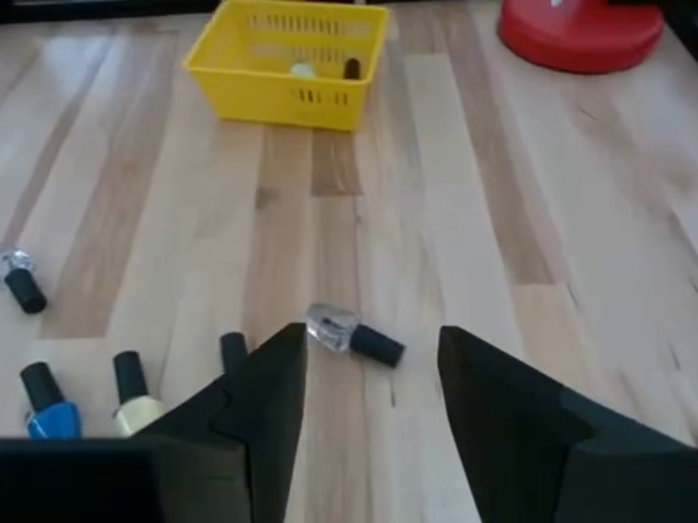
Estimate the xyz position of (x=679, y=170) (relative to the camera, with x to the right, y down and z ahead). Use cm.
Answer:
(25.5, -7.0, 37.2)

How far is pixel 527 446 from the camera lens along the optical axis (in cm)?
6.8

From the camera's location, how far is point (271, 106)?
1.281ft

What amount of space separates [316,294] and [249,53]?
0.909 ft

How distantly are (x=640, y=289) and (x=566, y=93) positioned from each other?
0.21 meters

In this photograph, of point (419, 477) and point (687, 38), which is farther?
point (687, 38)

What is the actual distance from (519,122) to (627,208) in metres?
0.11

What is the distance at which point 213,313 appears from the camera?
0.30 meters

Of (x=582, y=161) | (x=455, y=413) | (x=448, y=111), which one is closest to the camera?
(x=455, y=413)

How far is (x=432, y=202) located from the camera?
35.7 centimetres

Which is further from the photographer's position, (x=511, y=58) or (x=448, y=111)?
(x=511, y=58)

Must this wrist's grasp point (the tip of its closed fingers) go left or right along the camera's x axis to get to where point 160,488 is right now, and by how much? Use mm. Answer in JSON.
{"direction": "left", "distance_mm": 21}

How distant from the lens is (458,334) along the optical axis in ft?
0.33

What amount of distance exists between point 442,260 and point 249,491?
278 millimetres

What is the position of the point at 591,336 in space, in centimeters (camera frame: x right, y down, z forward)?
(14.7, 4.6, 29.2)

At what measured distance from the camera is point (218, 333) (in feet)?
0.97

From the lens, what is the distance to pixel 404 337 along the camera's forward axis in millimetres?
292

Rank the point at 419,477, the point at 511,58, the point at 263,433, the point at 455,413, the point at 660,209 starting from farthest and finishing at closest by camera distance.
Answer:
the point at 511,58 > the point at 660,209 > the point at 419,477 > the point at 455,413 > the point at 263,433

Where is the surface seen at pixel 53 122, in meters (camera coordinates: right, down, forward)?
(-0.274, -0.129, 0.422)

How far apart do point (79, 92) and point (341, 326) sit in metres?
0.37

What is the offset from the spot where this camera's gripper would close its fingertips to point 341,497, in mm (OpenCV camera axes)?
(-10, 103, 131)

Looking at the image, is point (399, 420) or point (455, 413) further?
point (399, 420)

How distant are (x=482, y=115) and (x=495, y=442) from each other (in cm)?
38.4

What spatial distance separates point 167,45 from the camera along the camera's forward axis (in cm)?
49.1

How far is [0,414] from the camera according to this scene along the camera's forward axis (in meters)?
0.27

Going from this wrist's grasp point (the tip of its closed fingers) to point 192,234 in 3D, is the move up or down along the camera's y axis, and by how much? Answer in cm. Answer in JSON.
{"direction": "up", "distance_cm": 3.9}

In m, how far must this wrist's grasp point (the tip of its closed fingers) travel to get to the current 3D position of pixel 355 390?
0.17
